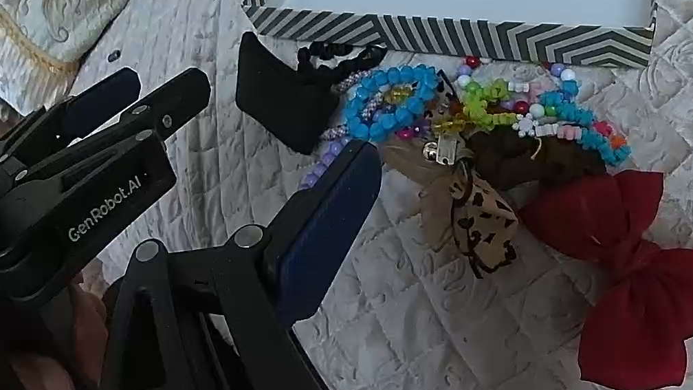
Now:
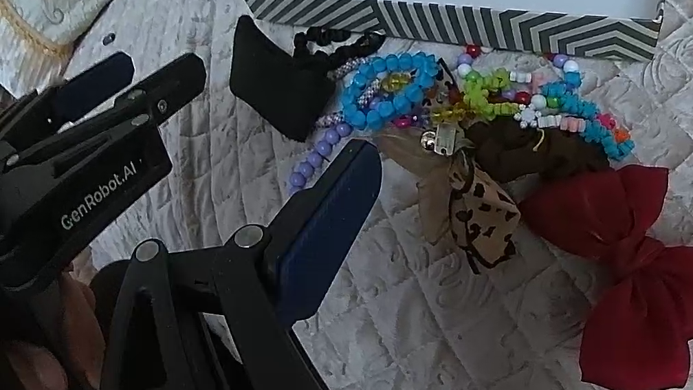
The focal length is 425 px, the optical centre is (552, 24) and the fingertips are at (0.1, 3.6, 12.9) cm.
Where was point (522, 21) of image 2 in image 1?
[518, 32]
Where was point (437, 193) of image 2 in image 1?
[439, 202]
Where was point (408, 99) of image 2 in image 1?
[410, 111]
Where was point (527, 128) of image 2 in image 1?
[525, 137]
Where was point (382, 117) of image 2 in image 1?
[385, 130]
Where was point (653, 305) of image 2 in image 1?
[650, 305]
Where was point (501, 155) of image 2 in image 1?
[500, 164]
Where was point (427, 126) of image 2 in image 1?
[429, 137]
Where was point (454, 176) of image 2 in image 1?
[455, 186]
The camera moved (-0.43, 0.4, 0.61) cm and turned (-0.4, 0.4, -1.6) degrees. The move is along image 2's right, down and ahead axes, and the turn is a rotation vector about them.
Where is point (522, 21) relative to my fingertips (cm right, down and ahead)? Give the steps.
In image 1: (518, 32)
Lens distortion: small
Without the rotation = (518, 32) rotated by (0.4, -0.4, 1.6) degrees = (515, 28)
Disparity in x = 515 - 522 = -7 px, too small to triangulate
Estimated depth ≈ 24.4 cm
Right of the camera = (x - centre x) * depth / focal length = (522 - 552) * 24.4 / 425 = -1.7 cm
Down from the camera = (y - centre y) * depth / focal length = (21 - 24) * 24.4 / 425 = -0.2 cm
From the fingertips = (right, down, depth) - fingertips = (-1.7, -0.2, 24.4) - (0.1, 3.6, 12.9) = (-1.8, -3.8, 11.5) cm
If I closed now, would that point be between the fingertips? no
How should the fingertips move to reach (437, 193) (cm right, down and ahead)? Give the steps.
In image 1: (439, 202)
Lens distortion: too large to triangulate
Estimated depth ≈ 16.0 cm
Right of the camera ≈ -4.7 cm
Down from the camera ≈ 6.9 cm
From the fingertips = (right, down, depth) - fingertips = (-4.7, 6.9, 16.0) - (0.1, 3.6, 12.9) = (-4.8, 3.3, 3.1) cm
If I closed now, would that point be between the fingertips? no
